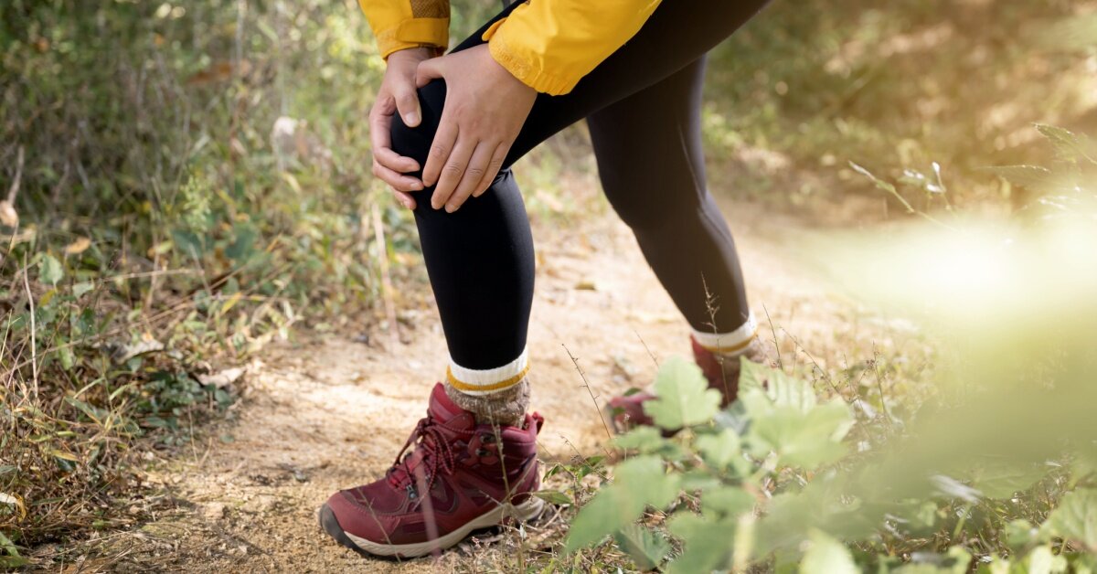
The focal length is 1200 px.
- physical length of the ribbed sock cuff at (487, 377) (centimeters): 10
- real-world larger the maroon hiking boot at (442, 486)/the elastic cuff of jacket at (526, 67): maroon hiking boot
